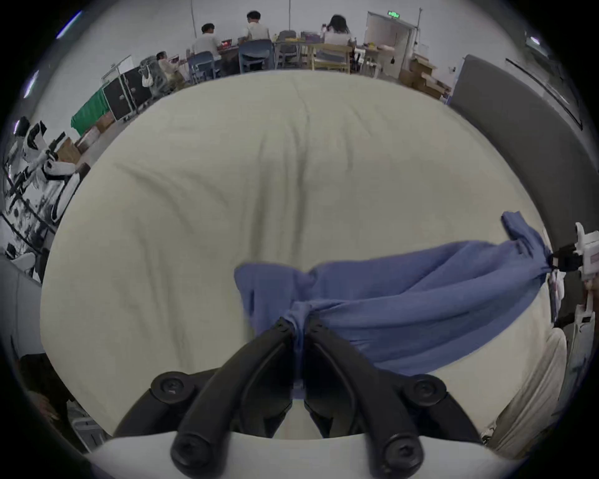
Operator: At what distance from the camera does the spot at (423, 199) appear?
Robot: ~22.2 centimetres.
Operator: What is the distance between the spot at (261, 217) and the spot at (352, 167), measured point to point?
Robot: ~15.5 centimetres.
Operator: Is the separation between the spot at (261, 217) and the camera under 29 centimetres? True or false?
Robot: True.
